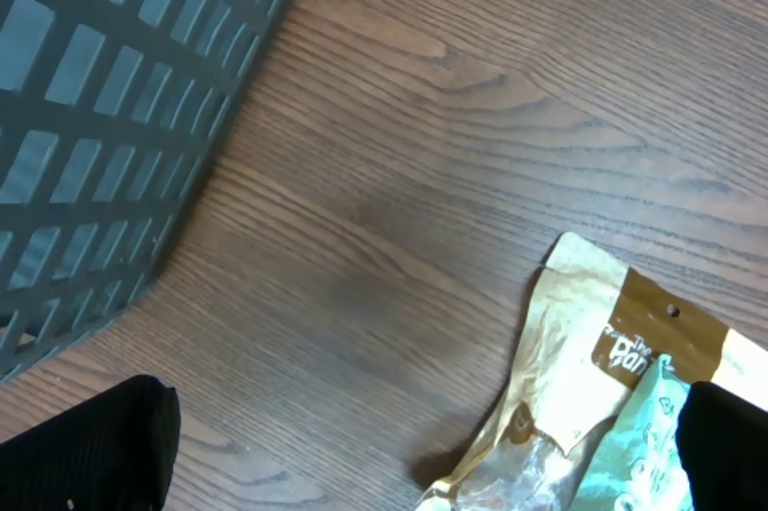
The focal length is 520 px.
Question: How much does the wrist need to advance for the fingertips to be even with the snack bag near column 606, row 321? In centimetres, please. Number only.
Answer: 16.6

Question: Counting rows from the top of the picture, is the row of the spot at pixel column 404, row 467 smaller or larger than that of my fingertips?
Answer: larger

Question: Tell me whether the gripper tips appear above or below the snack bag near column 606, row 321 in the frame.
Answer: below

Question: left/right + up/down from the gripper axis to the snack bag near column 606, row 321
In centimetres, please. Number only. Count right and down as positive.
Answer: [+10.4, +10.3]

